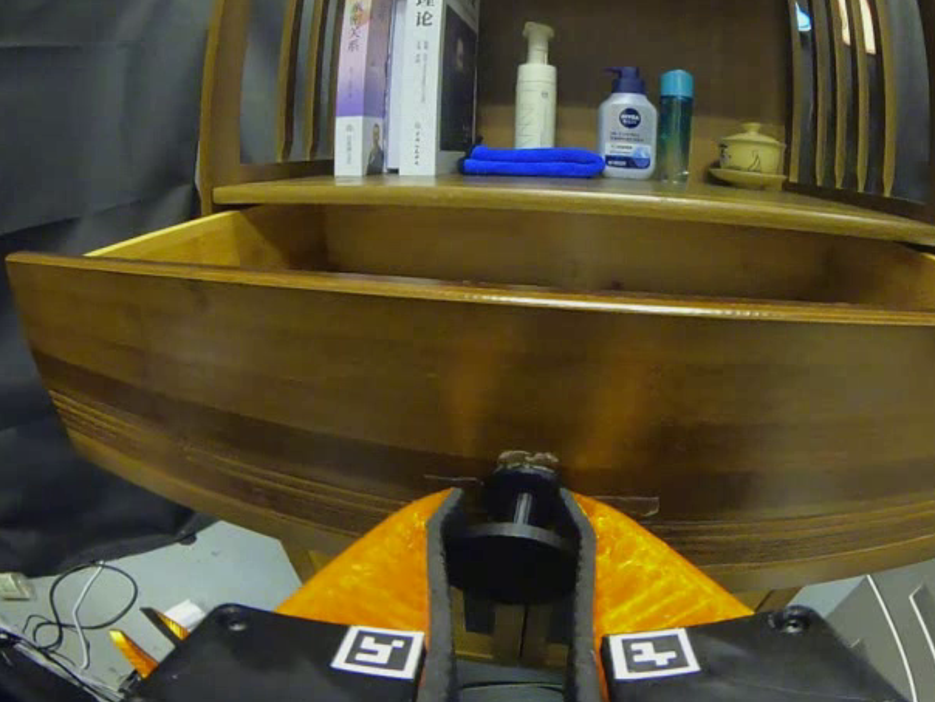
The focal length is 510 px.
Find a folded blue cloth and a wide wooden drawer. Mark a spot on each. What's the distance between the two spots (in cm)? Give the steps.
Folded blue cloth: pixel (531, 166), depth ≈ 46.3 cm
Wide wooden drawer: pixel (575, 403), depth ≈ 14.3 cm
Offset across the image ≈ 17.7 cm
Depth offset = 46.3 − 14.3 = 32.0 cm
Total distance = √(offset across the image² + depth offset²) = √(17.7² + 32.0²) = 36.6 cm
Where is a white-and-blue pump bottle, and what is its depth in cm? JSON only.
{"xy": [626, 127], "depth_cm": 49.0}
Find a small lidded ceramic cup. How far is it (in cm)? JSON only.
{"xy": [753, 152], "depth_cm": 48.9}
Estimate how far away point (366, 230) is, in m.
0.423
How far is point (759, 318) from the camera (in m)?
0.129
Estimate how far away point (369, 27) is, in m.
0.389
